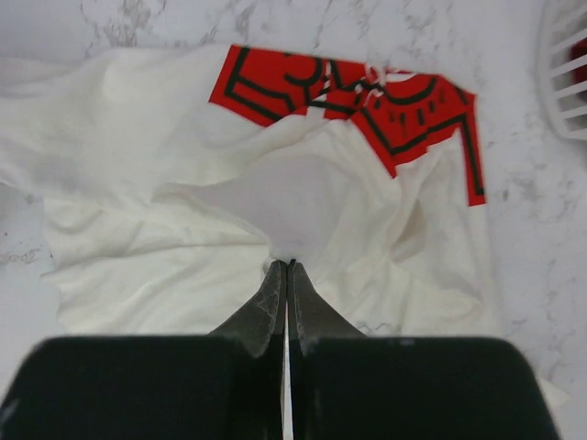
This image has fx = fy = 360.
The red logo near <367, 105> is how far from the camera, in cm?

about 32.1 cm

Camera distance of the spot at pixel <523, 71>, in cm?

about 36.8 cm

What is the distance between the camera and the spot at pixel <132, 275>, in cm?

about 34.0 cm

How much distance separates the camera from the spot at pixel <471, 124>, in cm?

about 35.7 cm

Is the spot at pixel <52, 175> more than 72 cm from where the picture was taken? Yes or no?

no

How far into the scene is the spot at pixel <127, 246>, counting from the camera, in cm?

about 33.9 cm

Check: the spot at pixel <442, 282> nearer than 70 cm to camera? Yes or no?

yes

